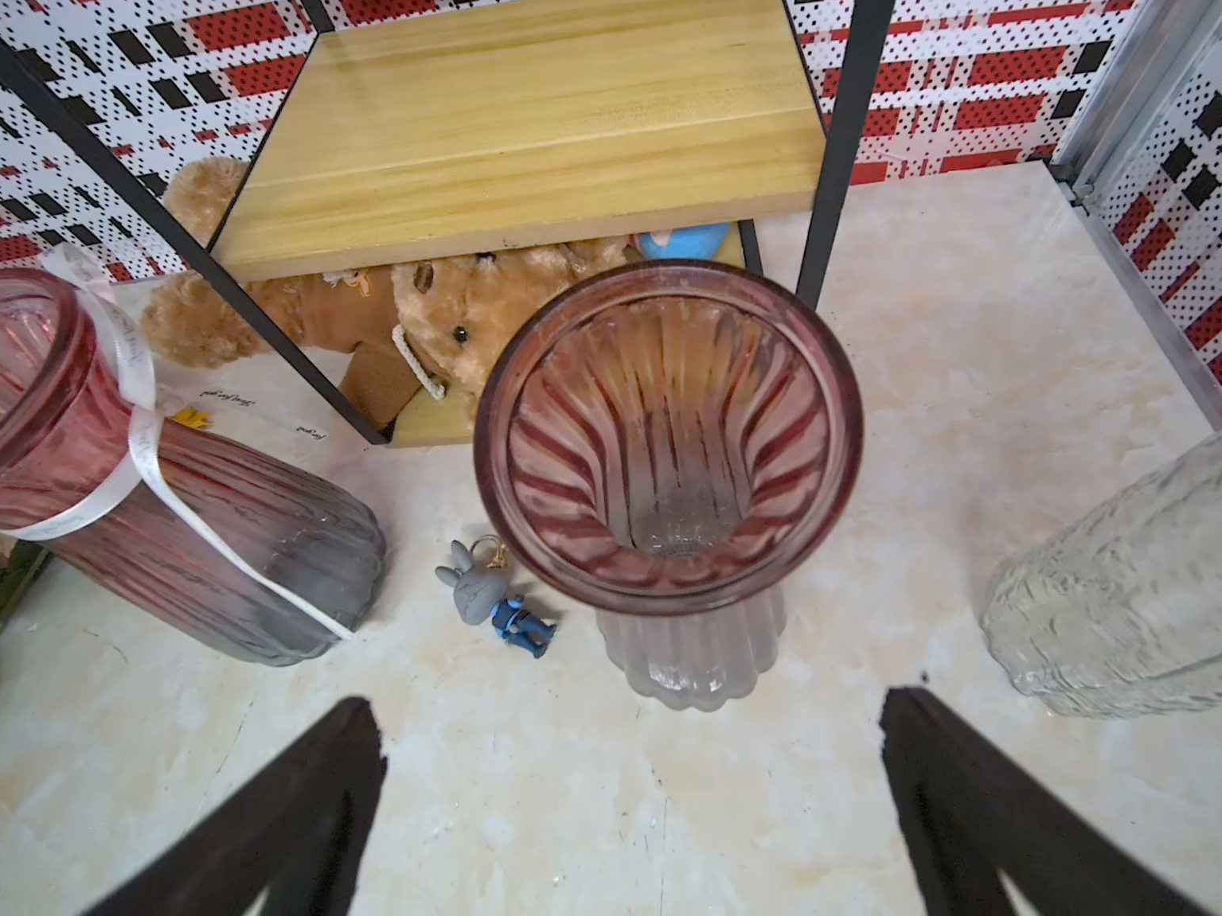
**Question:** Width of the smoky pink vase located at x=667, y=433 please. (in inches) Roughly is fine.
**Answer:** Around 4 inches, I'd say.

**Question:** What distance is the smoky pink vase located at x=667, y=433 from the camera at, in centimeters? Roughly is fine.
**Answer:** The smoky pink vase located at x=667, y=433 sits about 19 centimeters away.

